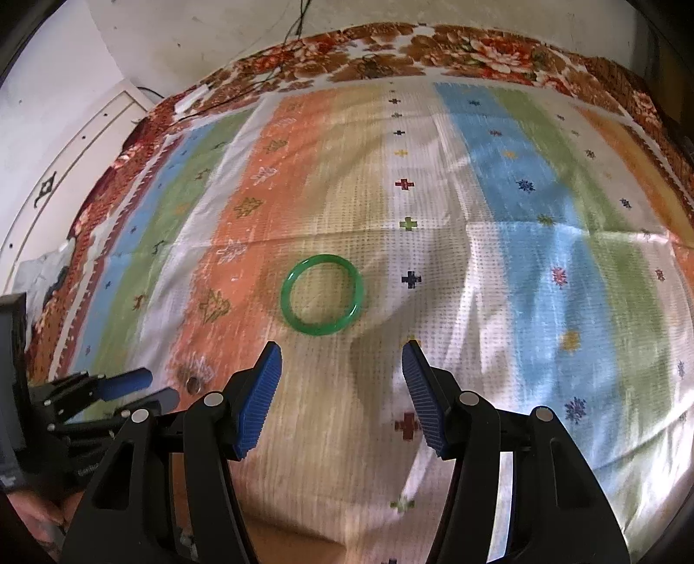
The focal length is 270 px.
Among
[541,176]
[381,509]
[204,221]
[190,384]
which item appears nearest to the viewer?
[381,509]

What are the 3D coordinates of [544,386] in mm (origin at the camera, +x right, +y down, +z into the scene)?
(151, 78, 150)

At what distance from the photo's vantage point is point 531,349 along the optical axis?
166 mm

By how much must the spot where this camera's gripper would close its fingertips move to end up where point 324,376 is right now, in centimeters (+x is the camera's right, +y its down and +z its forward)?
(-1.8, 3.3, 6.5)

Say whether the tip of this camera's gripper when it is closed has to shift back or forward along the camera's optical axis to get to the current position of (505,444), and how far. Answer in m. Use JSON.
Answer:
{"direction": "back", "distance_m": 0.068}

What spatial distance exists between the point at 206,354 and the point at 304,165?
0.849 ft

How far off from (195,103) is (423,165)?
33.19 inches

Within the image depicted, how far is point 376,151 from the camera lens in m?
0.308

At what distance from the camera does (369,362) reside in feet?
0.628

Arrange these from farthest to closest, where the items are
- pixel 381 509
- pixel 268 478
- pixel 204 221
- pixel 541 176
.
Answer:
pixel 204 221 → pixel 541 176 → pixel 268 478 → pixel 381 509

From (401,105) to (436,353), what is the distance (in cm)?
39.5

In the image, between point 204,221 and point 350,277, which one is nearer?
point 350,277

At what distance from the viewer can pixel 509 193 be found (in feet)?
0.770

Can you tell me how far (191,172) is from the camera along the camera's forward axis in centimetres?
40.6

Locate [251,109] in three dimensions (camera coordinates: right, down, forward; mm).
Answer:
(-215, -401, 487)

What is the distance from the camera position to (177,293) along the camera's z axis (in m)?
0.266

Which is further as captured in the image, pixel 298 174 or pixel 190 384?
pixel 298 174

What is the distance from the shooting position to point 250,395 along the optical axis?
0.081 meters

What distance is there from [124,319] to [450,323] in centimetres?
38.6

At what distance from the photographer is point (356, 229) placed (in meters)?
0.253

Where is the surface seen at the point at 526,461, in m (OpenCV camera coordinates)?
(0.052, 0.051, 0.050)

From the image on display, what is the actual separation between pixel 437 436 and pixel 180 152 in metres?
0.682

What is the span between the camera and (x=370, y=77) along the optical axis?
460 mm

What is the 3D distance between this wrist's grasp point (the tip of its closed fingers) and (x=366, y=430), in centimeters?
7.7

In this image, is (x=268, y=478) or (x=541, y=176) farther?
(x=541, y=176)

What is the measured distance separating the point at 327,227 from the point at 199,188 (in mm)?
261

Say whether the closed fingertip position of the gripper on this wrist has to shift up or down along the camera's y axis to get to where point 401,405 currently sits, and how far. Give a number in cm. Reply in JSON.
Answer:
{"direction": "down", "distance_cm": 4.8}
